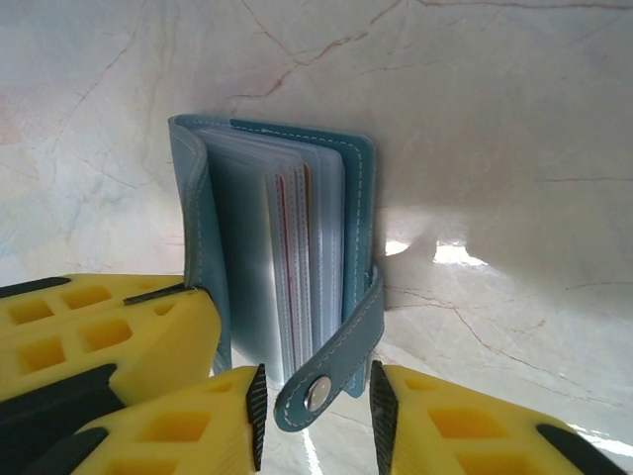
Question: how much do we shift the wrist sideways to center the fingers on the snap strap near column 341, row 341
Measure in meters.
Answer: right: 0.007 metres

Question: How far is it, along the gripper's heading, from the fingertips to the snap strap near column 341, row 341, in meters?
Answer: 0.015 metres

